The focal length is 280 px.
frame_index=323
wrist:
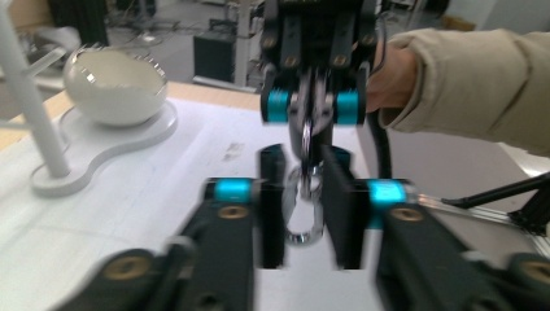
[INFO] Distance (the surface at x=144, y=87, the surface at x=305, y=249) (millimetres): 349
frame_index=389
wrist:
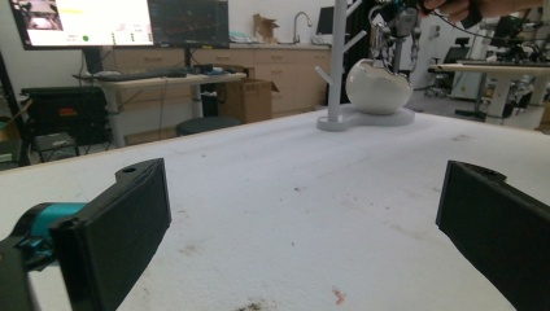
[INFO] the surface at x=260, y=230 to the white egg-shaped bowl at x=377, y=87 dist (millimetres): 427
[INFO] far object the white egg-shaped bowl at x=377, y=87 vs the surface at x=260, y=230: white egg-shaped bowl at x=377, y=87
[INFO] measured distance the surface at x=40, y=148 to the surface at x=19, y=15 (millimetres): 594
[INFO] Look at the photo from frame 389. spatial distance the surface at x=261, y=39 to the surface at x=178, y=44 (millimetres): 1411
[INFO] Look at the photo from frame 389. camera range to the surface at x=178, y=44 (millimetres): 1715
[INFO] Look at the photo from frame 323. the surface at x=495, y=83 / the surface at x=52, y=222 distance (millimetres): 452
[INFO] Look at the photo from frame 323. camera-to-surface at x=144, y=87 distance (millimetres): 446
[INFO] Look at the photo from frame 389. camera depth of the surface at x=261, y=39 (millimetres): 2939
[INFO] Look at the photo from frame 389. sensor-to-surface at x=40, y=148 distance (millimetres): 1377
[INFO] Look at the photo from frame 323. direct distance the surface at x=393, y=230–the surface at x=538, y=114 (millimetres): 304
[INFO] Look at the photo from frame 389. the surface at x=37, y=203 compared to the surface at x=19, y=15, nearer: surface at x=37, y=203
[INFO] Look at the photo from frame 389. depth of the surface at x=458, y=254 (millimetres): 195
